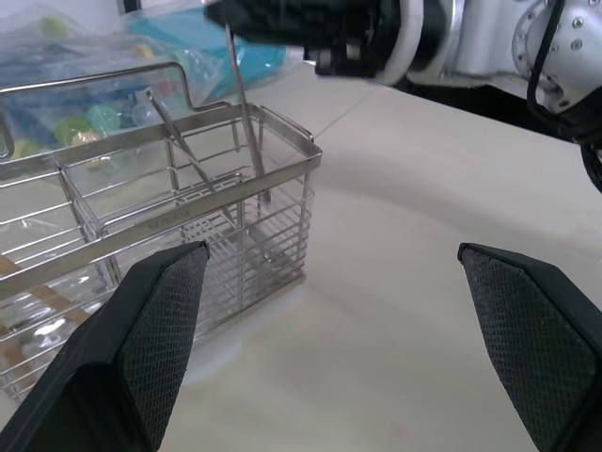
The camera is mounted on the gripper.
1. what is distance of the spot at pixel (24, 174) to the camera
21.1 centimetres.
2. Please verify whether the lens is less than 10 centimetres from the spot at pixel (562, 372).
Yep.
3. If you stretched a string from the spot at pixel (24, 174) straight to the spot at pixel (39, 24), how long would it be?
47.0 centimetres.
